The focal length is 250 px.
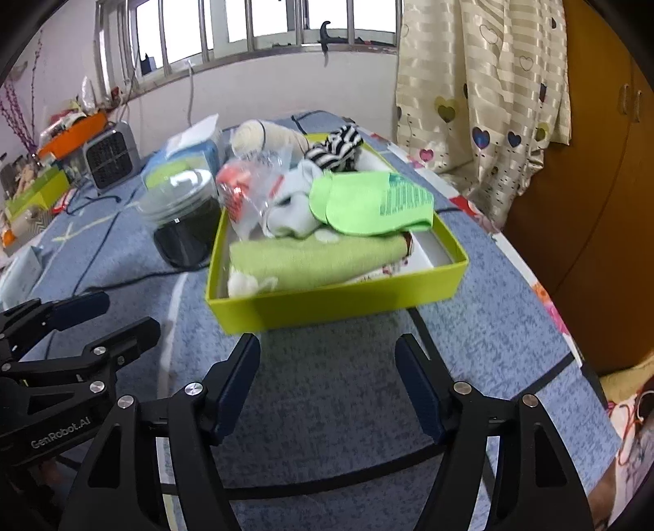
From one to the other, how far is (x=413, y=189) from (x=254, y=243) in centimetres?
10.2

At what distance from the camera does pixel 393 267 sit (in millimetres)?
142

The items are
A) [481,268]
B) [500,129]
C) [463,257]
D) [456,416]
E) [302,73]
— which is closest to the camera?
[456,416]

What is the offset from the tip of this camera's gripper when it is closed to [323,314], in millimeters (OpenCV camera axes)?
(-2, -15, 8)

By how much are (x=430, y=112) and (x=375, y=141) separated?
33.2 cm

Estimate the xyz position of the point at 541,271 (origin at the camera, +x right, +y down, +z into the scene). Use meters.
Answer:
(0.754, -0.011, 0.634)

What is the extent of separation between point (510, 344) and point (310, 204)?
14.5 centimetres

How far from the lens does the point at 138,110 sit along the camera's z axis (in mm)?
516

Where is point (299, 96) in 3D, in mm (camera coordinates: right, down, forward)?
(-70, -501, 576)

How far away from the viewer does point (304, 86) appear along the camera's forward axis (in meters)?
0.557

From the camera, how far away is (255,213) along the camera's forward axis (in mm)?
154

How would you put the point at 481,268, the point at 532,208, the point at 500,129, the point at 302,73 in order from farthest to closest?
the point at 532,208 → the point at 302,73 → the point at 500,129 → the point at 481,268

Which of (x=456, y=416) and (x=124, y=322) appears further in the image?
(x=124, y=322)

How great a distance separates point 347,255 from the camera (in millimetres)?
131

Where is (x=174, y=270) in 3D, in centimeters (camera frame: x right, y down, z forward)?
(-12.4, -0.4, 18.2)

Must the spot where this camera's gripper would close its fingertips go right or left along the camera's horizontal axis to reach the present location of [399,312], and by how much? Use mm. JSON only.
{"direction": "right", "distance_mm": 44}

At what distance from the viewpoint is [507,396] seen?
0.095 m

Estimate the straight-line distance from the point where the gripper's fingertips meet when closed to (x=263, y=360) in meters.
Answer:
0.036

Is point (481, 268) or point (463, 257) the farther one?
point (481, 268)

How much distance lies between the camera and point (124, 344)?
0.313 ft

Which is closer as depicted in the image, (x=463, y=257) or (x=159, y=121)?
(x=463, y=257)

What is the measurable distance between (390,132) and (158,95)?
0.742m

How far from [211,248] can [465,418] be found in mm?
196

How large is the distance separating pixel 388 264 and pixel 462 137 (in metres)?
0.627

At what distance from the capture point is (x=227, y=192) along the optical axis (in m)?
0.150

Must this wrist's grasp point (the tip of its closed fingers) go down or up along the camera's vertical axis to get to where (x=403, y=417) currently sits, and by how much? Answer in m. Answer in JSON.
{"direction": "down", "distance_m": 0.032}

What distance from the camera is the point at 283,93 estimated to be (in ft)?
1.861
